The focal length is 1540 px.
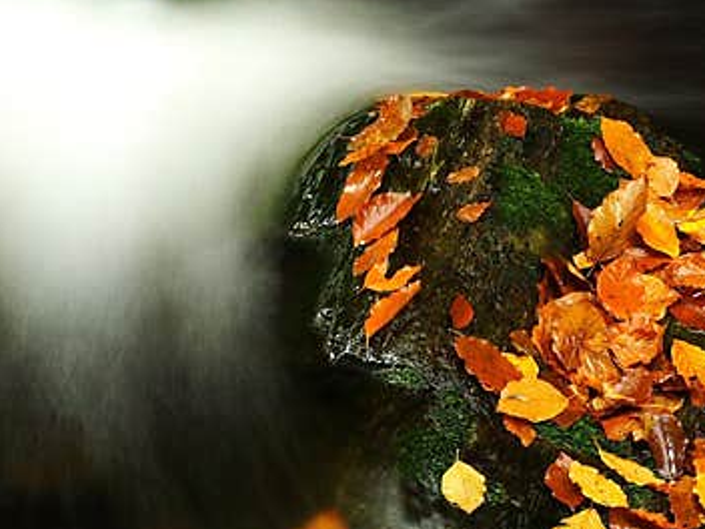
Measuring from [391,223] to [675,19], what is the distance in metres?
1.86

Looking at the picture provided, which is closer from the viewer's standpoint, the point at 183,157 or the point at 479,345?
the point at 479,345

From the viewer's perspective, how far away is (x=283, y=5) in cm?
547

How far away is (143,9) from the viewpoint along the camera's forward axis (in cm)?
536

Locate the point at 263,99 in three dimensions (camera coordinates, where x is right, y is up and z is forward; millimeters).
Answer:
(-287, 537, 5031)

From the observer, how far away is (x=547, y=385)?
391 centimetres

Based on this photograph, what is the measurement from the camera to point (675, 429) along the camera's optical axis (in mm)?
3876

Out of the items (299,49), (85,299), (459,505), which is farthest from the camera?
(299,49)

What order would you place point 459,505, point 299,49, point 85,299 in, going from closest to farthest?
1. point 459,505
2. point 85,299
3. point 299,49

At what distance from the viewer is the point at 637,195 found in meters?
4.21

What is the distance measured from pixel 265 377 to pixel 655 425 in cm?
107

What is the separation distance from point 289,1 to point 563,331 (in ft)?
6.64

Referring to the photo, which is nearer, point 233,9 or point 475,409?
point 475,409

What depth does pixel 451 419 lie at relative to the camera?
12.8 ft

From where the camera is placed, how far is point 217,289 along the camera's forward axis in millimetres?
4448

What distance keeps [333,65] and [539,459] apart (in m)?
1.90

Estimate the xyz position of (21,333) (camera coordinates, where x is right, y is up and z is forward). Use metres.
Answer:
(-0.91, -0.19, 4.36)

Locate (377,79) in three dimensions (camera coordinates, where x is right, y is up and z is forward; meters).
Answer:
(0.08, 0.62, 5.14)

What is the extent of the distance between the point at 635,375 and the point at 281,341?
988mm

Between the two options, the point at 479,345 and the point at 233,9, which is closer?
the point at 479,345

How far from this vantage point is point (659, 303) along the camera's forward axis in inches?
159

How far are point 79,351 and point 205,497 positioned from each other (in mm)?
584

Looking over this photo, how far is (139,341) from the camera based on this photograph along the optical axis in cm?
439
